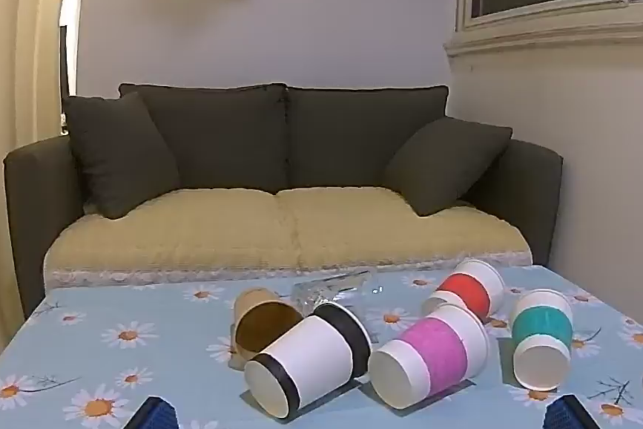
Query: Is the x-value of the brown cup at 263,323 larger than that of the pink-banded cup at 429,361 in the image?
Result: No.
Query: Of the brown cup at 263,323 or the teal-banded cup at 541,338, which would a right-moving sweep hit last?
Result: The teal-banded cup.
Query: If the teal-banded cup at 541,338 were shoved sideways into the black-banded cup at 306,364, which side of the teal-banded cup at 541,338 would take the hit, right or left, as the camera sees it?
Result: Left.
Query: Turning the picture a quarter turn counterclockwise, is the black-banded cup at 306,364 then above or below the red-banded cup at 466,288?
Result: Below.
